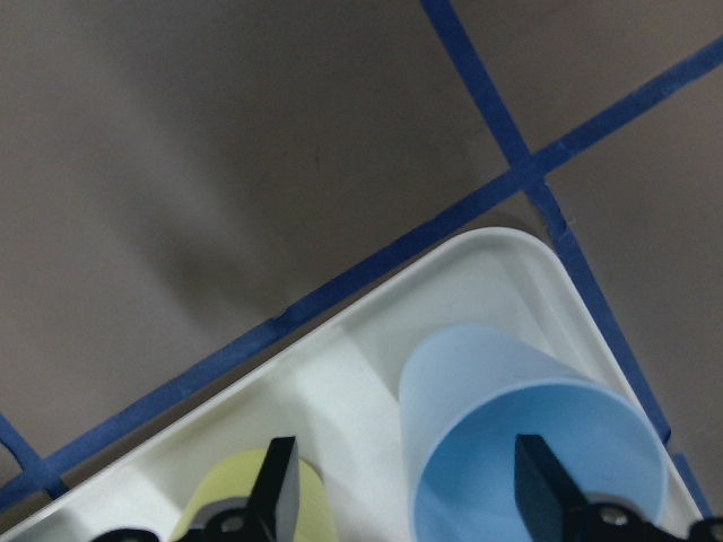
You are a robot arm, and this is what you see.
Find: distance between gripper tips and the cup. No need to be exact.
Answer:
approx. 3 centimetres
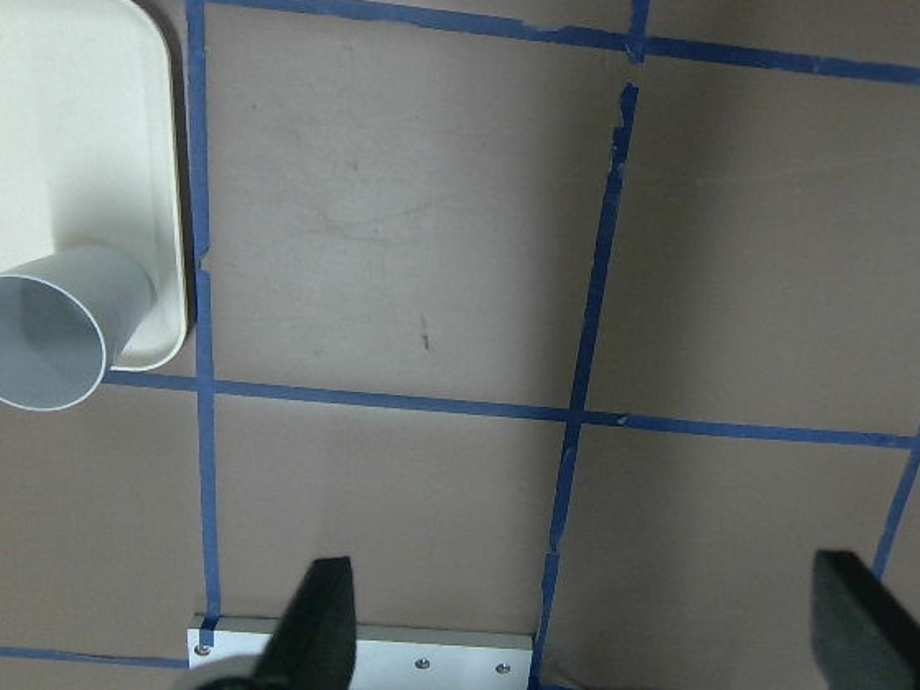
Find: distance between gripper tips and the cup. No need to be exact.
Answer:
approx. 39 centimetres
